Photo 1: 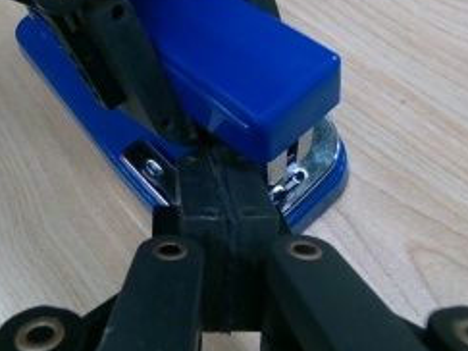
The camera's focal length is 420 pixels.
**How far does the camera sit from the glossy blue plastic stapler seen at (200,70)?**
8.2 cm

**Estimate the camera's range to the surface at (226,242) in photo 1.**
6.7 cm

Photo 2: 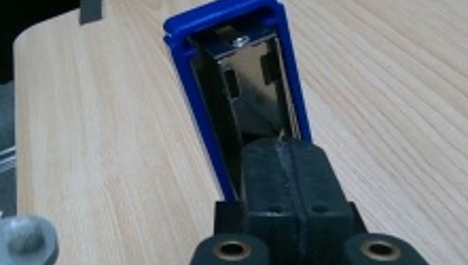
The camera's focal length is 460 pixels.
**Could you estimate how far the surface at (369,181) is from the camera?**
22.1 cm

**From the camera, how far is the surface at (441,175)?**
21.4 cm

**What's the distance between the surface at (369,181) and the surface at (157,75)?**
17.0 cm

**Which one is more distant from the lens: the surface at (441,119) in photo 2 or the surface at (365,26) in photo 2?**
the surface at (365,26) in photo 2

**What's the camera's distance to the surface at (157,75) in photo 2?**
32.4 cm

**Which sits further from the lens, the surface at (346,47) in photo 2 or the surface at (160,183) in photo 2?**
the surface at (346,47) in photo 2

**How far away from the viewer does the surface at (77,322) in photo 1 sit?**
5.3 cm

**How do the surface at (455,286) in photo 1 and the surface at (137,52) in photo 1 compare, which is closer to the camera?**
the surface at (137,52) in photo 1

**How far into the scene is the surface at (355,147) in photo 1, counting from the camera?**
14.2 cm

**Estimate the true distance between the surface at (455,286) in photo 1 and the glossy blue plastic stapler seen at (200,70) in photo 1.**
9.1 cm

